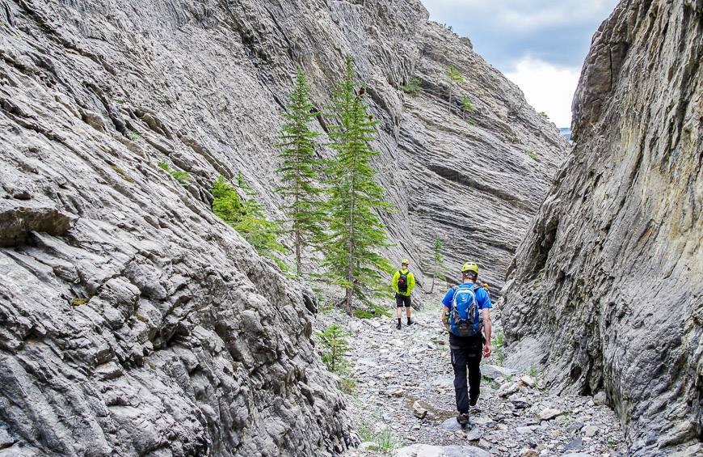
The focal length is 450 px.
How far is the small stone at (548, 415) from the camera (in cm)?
671.5
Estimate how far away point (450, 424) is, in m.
6.965
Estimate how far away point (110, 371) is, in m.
3.319
